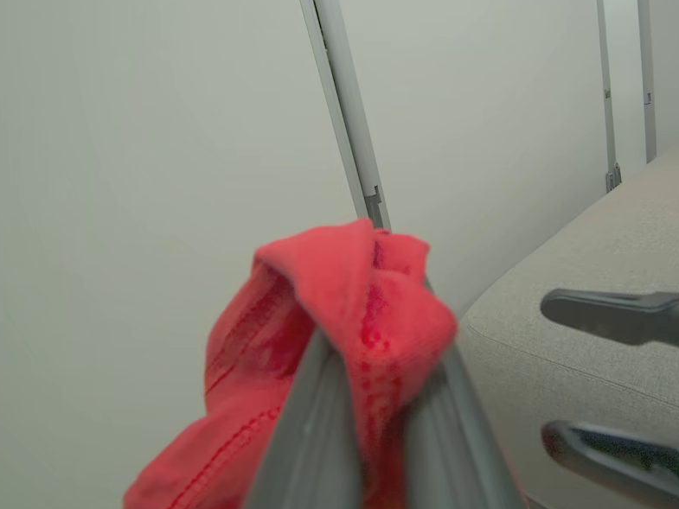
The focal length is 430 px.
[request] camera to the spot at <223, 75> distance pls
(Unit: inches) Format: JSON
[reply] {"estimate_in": 23.5}
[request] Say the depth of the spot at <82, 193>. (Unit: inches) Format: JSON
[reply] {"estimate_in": 20.6}
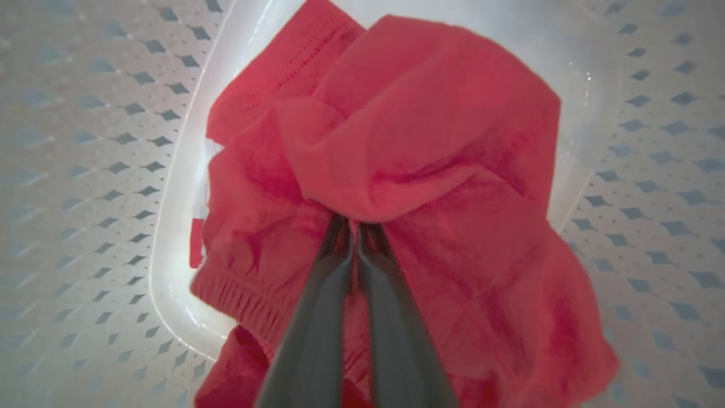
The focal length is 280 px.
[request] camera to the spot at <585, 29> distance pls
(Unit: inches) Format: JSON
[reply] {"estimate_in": 4.7}
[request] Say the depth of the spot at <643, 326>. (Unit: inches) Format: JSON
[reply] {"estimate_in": 3.6}
